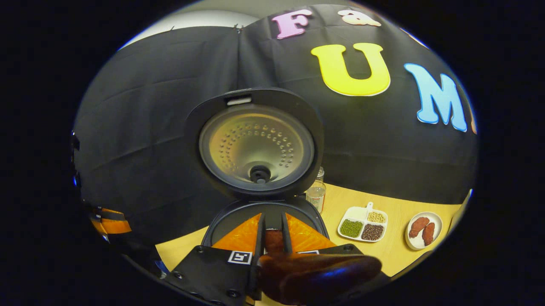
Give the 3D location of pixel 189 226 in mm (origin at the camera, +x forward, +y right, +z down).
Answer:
(621, -513, 486)

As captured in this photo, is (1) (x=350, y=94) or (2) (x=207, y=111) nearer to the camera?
(2) (x=207, y=111)

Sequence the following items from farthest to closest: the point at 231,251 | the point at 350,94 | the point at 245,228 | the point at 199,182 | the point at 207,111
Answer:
the point at 199,182, the point at 350,94, the point at 207,111, the point at 245,228, the point at 231,251

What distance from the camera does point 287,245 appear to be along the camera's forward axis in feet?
0.277

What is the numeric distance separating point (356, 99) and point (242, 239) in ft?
2.010

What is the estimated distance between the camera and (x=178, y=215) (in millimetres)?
577

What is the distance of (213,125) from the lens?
18.0 cm

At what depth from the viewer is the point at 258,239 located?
9.4 cm

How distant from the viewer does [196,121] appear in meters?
0.166

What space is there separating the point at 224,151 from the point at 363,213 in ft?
1.577

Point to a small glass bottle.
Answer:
[316,193]

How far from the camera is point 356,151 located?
0.520 meters

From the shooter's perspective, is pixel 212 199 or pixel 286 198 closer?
pixel 286 198

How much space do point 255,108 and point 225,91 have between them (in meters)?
0.685

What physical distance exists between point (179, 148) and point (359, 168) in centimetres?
87.1

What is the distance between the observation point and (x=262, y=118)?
179 mm

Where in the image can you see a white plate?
[423, 232]

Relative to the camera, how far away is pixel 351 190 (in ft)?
1.736

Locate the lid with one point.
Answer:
(255, 142)

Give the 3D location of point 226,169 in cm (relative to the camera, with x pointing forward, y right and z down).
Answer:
(24.3, -8.5, 2.7)
